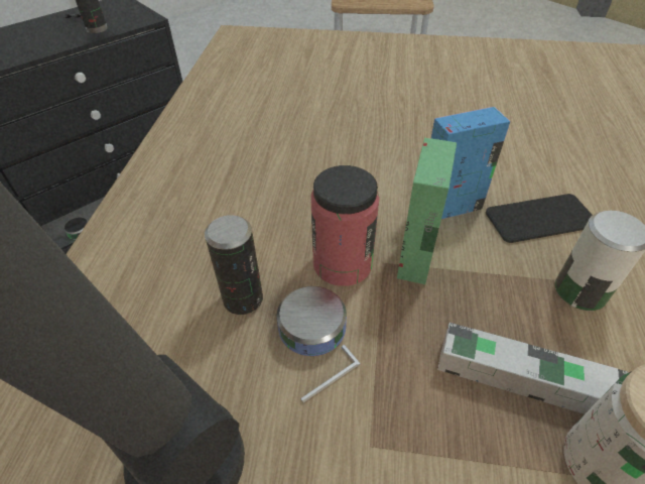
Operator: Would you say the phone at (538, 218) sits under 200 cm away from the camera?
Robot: yes
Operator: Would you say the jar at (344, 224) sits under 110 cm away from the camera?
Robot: yes
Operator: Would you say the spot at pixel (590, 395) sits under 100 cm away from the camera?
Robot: yes
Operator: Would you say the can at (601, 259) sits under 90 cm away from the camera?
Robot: yes
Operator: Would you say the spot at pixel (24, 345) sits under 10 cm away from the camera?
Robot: no
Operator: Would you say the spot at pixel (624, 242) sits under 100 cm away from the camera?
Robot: yes
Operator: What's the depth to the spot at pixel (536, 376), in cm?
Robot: 50.4 cm or so.
